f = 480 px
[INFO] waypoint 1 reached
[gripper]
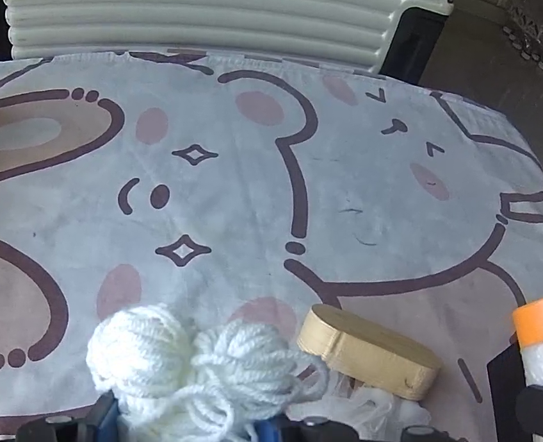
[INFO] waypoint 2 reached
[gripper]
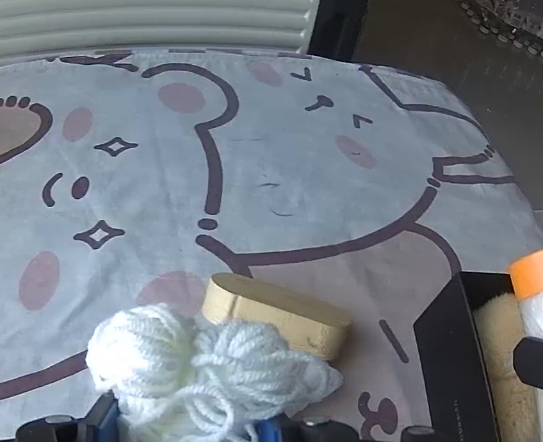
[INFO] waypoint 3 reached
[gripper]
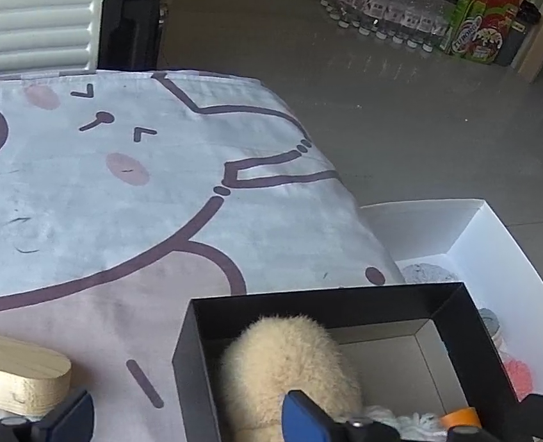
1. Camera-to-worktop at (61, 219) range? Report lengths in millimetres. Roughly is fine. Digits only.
338
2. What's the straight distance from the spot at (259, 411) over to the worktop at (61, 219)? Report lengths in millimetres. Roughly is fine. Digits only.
220
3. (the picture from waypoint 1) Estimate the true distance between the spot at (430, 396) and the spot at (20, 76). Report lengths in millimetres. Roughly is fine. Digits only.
464
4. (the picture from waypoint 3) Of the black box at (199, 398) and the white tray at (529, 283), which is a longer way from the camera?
white tray
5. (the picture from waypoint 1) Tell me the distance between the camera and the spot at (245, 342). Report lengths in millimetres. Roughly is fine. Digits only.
122
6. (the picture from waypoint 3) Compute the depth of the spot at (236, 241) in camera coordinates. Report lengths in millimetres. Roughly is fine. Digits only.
372
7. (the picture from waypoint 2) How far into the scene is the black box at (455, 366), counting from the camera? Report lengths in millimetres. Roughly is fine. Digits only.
275
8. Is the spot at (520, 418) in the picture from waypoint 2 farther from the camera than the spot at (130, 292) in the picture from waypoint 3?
No.
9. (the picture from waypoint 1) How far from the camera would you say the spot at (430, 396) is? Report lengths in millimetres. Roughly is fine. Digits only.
298
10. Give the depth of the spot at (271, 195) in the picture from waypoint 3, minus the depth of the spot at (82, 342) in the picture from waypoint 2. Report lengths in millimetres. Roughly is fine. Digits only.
143
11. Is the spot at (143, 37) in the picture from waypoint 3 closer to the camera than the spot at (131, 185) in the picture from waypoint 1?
No.
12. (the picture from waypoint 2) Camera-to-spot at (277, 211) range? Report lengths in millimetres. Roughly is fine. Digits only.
383
